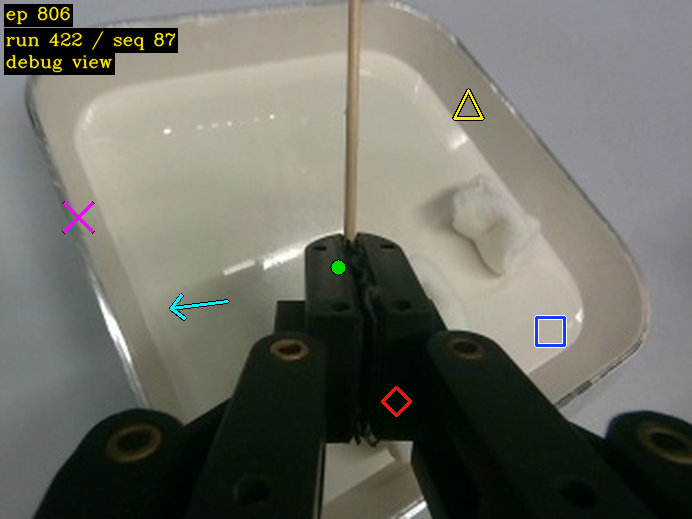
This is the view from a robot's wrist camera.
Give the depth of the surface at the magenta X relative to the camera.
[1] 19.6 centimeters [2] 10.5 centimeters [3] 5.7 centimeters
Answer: [2] 10.5 centimeters
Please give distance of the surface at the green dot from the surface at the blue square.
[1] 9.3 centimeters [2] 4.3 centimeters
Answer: [1] 9.3 centimeters
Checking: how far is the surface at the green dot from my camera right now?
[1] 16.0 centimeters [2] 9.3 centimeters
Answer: [2] 9.3 centimeters
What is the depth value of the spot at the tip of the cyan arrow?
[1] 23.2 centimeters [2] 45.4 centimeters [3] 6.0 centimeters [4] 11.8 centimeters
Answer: [4] 11.8 centimeters
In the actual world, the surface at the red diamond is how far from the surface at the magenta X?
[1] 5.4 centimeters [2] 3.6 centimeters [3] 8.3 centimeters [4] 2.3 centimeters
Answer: [3] 8.3 centimeters
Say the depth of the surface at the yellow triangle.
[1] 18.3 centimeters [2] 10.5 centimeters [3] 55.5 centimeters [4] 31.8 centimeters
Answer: [1] 18.3 centimeters
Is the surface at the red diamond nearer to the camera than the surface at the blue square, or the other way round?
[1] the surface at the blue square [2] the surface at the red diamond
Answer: [2] the surface at the red diamond
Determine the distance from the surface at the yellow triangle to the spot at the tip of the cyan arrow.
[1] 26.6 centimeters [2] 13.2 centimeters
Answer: [2] 13.2 centimeters
